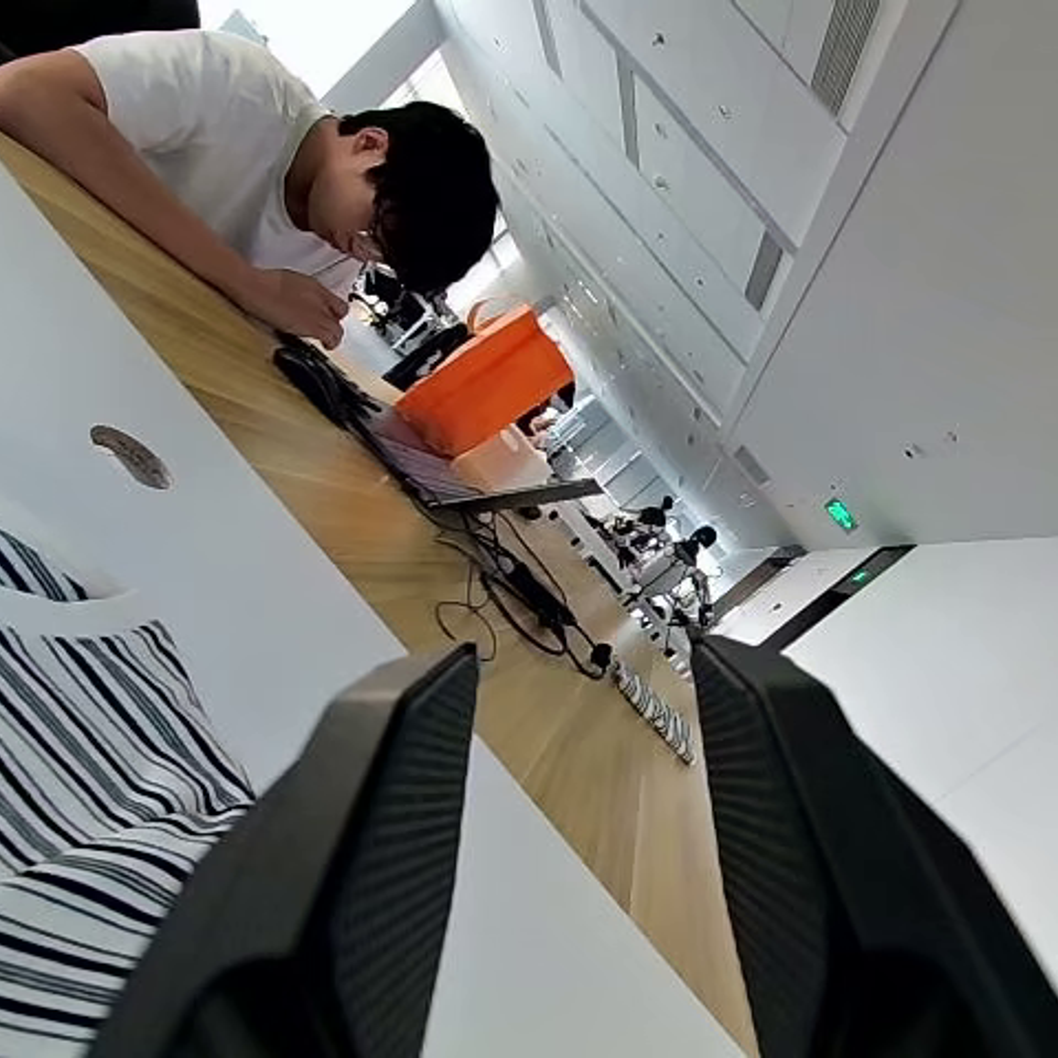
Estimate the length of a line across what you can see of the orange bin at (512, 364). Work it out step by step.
Actual size ≈ 12.8 cm
Opposite edges: (458, 351), (507, 421)
Apparent size = √((507 − 458)² + (421 − 351)²) = 85 px
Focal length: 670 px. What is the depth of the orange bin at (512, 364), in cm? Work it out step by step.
Depth = focal length × actual size ÷ apparent size = 670 × 12.8 ÷ 85 = 100.9 cm
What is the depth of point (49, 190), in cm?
56.2
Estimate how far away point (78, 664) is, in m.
0.240
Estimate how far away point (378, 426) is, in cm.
87.9
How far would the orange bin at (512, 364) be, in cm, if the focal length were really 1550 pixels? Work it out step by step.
Depth = focal length × actual size ÷ apparent size = 1550 × 12.8 ÷ 85 = 233.4 cm
